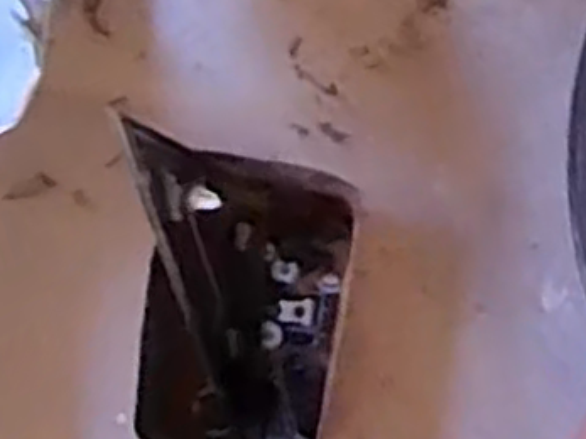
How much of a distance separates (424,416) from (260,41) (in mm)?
274

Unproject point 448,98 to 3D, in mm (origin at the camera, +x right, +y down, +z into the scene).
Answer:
(104, -81, 765)

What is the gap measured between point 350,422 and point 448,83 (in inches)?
9.19

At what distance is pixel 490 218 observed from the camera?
2.485 feet

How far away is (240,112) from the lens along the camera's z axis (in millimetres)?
782

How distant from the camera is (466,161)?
2.499 feet

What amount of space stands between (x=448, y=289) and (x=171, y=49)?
0.811 feet

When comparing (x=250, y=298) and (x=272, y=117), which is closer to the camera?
(x=250, y=298)

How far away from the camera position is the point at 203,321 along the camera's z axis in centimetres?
64.8

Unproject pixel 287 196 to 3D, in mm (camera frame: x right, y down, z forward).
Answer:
(-3, -14, 696)

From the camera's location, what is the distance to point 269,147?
2.536ft

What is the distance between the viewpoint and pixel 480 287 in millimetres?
757

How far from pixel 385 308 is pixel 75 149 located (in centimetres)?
23.1

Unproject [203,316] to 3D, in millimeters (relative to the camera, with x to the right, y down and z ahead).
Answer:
(-50, 54, 646)

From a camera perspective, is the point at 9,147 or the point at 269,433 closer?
the point at 269,433

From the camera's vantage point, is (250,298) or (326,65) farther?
(326,65)

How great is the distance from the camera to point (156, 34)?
77.8 centimetres

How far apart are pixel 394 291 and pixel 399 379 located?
0.188 ft

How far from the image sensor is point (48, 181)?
0.76 meters

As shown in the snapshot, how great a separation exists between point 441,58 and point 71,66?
249mm

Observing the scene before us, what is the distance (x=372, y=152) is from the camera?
75.7 cm
